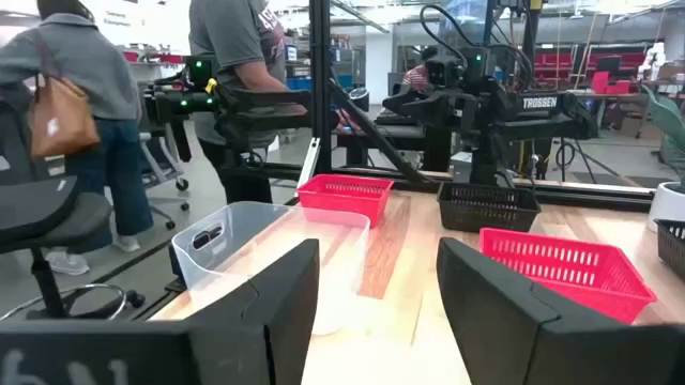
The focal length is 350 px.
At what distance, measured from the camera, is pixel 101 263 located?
6.741 feet

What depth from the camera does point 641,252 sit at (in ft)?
1.633

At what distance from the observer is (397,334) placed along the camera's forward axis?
0.346 metres

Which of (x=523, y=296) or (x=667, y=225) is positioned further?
(x=667, y=225)

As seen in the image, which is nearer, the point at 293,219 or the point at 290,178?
the point at 293,219

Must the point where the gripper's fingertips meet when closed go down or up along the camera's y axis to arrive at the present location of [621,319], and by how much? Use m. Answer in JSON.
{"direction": "down", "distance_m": 0.093}

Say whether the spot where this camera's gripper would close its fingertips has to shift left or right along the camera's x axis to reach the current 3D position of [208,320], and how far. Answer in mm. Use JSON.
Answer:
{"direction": "left", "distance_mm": 35}

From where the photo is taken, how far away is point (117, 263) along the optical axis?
2053 mm

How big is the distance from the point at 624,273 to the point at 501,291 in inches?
15.67

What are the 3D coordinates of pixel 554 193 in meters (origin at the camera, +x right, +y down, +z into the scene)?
(0.432, -0.005, 0.713)

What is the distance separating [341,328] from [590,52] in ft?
13.997

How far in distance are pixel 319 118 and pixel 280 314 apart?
73.8 cm

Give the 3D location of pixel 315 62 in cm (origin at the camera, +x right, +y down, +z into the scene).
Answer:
(-6.5, -28.1, 73.6)

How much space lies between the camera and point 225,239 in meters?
0.481

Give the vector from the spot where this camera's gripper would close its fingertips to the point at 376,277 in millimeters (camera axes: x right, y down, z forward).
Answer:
(28, 85, 332)

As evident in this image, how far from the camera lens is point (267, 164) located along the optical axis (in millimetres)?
970

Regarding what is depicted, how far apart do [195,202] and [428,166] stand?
2.169 m

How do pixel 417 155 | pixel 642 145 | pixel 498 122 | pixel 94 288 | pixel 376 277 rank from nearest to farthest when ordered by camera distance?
pixel 376 277 → pixel 498 122 → pixel 417 155 → pixel 94 288 → pixel 642 145

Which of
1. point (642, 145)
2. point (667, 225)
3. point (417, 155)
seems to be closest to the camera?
point (667, 225)

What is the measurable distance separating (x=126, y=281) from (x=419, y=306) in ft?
6.482

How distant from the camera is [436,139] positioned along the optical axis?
116.0 centimetres

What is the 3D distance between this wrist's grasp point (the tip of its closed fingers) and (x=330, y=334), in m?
0.269

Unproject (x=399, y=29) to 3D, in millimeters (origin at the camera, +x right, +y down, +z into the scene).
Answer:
(582, -1791, 3736)

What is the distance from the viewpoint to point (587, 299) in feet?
1.019

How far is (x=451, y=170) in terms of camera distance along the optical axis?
84.4 centimetres

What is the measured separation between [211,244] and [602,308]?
1.419ft
